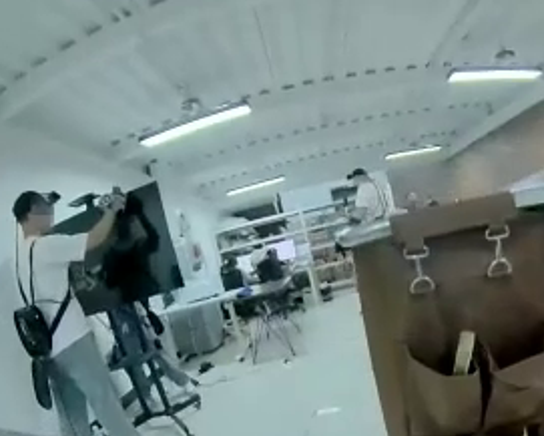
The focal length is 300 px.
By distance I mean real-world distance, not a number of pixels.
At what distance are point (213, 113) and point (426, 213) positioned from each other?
3020 mm

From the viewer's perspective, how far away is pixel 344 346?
262.8 centimetres

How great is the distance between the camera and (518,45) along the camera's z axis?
2.53 metres

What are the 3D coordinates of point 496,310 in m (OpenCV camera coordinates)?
(0.287, 0.106, 0.307)

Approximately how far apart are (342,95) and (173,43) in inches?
77.93

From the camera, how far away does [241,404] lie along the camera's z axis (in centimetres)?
203.9

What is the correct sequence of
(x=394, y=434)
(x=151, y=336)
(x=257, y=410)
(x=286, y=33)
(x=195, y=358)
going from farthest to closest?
(x=195, y=358)
(x=286, y=33)
(x=151, y=336)
(x=257, y=410)
(x=394, y=434)

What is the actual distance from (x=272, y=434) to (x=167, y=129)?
9.579 feet

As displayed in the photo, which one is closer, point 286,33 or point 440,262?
point 440,262

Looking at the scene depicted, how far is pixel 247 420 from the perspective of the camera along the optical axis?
176.8cm

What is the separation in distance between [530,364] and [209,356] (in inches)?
147.82

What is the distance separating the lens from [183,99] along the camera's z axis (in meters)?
3.36

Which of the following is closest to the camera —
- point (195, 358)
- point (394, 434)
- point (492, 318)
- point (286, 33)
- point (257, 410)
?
point (492, 318)

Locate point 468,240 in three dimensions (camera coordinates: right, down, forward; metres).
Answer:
(0.231, 0.016, 0.313)

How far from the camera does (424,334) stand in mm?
345

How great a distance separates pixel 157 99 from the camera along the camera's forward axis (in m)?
3.24

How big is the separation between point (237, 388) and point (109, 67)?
2959 millimetres

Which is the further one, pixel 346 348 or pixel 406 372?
pixel 346 348

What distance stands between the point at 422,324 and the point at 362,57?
3.39 metres

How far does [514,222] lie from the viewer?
297 millimetres

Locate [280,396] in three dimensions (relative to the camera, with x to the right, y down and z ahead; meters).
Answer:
(0.022, 1.317, 1.994)

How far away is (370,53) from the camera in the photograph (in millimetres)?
3012

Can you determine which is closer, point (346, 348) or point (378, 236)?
point (378, 236)
